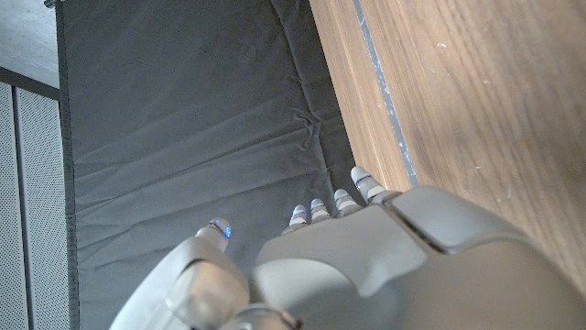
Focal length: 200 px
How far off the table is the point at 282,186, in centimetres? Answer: Measured up from the table, the point at 282,186 is at 19 cm.
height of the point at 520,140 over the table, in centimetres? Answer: Relative to the table, the height of the point at 520,140 is 0 cm.
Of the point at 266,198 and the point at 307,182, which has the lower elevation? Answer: Of the point at 266,198 and the point at 307,182, the point at 307,182 is lower.
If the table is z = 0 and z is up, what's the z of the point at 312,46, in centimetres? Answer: Measured up from the table, the point at 312,46 is at 2 cm.
